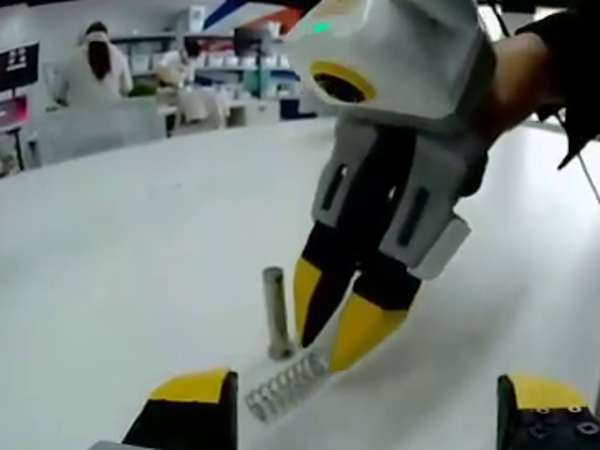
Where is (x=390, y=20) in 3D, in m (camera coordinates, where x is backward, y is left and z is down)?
(-0.103, -0.028, -0.070)

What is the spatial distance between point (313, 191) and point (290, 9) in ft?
17.15

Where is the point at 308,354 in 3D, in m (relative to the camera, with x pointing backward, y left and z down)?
(-0.204, -0.003, 0.079)

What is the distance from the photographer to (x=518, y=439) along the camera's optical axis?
0.06 metres

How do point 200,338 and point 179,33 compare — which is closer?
point 200,338

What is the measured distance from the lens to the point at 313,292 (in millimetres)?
182

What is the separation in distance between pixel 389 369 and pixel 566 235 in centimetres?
31.0

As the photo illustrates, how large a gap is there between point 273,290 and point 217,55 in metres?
4.79

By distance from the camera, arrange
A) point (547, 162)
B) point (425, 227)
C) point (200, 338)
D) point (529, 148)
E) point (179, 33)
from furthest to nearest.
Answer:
point (179, 33), point (529, 148), point (547, 162), point (200, 338), point (425, 227)

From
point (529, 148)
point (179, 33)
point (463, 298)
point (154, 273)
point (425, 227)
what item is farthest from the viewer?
point (179, 33)

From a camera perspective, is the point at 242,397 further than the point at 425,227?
Yes

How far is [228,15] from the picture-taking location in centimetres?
436.0

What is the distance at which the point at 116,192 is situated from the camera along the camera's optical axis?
0.55 metres

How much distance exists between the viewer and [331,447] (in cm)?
14.3

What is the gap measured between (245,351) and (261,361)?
0.01 metres

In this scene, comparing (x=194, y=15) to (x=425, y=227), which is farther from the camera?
(x=194, y=15)

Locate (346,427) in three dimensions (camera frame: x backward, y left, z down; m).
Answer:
(-0.153, -0.018, 0.101)

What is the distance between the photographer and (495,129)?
143 mm

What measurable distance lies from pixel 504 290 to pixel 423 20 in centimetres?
23.1

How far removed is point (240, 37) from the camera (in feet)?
13.26

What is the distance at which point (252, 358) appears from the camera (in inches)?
8.09

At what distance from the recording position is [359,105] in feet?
0.46

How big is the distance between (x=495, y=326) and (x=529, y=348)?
32 mm
